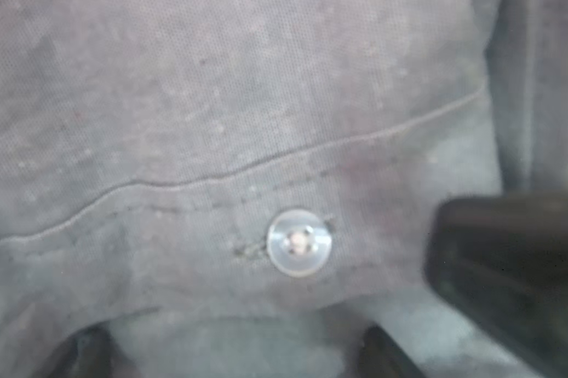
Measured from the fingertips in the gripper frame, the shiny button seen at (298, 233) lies 1.4 centimeters to the right, 4.0 centimeters up and 0.4 centimeters back.
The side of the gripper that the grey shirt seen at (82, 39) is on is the left.
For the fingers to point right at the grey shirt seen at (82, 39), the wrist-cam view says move up.
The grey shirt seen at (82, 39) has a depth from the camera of 6.9 centimeters.
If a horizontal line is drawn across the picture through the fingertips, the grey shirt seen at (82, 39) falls above it.
